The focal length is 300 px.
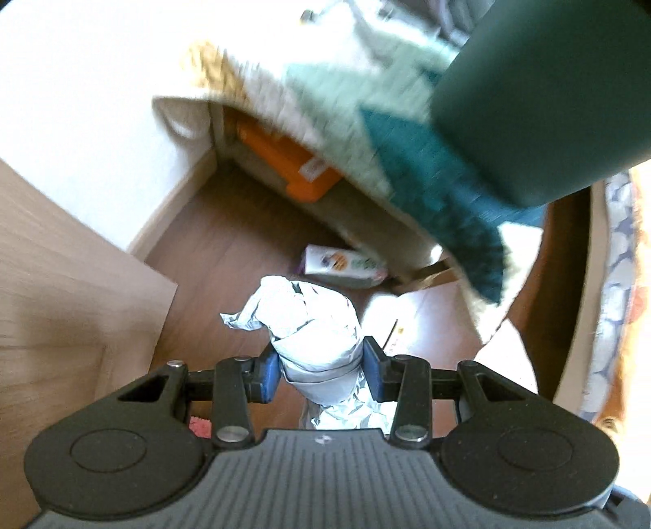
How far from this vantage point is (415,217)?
0.338 metres

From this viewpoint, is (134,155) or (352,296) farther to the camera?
(352,296)

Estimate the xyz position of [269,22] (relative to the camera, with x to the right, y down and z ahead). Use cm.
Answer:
(-6.5, -30.3, 27.6)

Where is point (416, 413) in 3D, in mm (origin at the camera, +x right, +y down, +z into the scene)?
(23, 35, 67)

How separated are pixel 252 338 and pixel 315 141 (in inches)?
15.84

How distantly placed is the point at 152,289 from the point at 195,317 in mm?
143

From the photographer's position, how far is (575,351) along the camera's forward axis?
565 mm

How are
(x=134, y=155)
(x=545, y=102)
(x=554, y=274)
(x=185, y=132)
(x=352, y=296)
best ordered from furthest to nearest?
(x=554, y=274), (x=352, y=296), (x=185, y=132), (x=134, y=155), (x=545, y=102)

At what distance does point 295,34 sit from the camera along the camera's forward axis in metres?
0.281

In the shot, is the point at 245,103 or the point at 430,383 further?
the point at 245,103

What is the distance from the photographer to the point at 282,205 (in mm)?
632

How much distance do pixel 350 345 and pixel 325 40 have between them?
350 millimetres

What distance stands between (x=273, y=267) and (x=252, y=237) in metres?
0.077

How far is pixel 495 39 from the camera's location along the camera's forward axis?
0.558 feet

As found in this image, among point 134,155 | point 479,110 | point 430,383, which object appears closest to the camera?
point 430,383

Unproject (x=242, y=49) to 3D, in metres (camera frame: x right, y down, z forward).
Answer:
(-0.089, -0.245, 0.262)

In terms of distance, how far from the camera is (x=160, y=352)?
0.538m

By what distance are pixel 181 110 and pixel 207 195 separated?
25.6 cm

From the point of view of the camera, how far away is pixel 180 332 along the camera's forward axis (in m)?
0.552

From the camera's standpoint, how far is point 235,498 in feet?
0.138

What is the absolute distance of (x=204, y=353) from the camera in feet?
1.823

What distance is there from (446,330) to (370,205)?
1.168 feet

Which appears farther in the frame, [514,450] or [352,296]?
[352,296]
